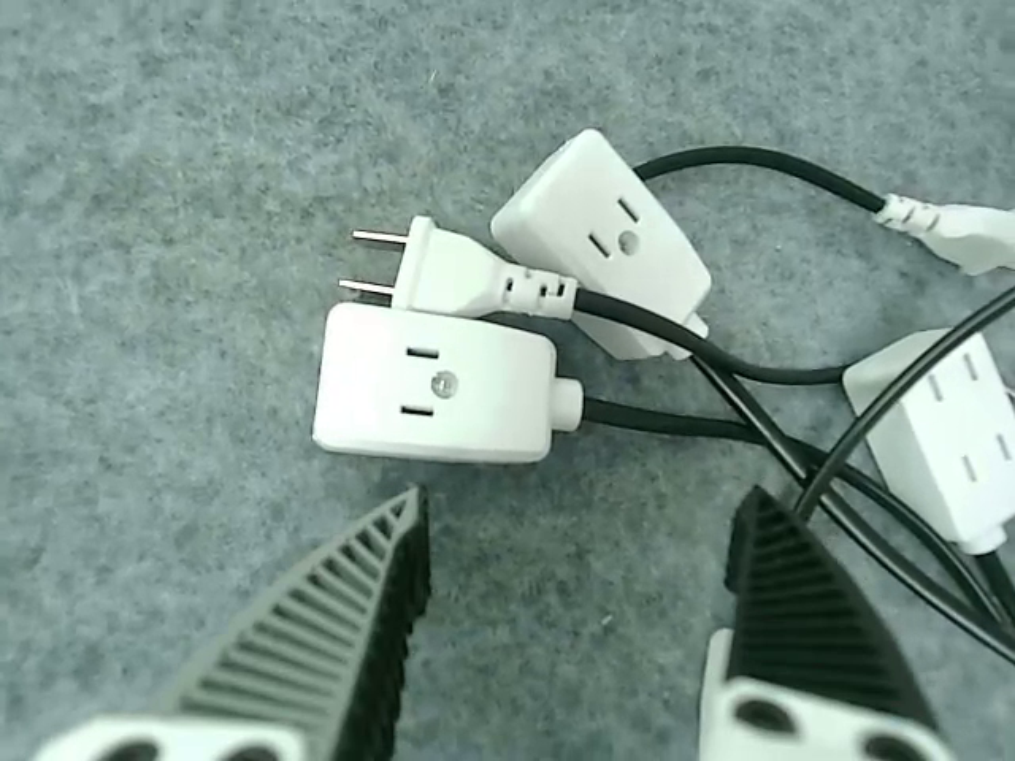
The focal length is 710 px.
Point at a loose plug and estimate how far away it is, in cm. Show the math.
Pixel: (436, 268)
Edge pixels: (450, 315), (471, 238)
Apparent size = sqrt((471 - 450)^2 + (315 - 238)^2) = 80 px
Real size ≈ 1.8 cm
Distance = focal length * real size / apparent size = 710 * 1.8 / 80 = 16.0 cm
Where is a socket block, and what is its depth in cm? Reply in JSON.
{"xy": [436, 384], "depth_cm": 14.9}
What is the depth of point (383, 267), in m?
0.17
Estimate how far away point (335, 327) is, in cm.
14.5
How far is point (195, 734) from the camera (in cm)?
7.1
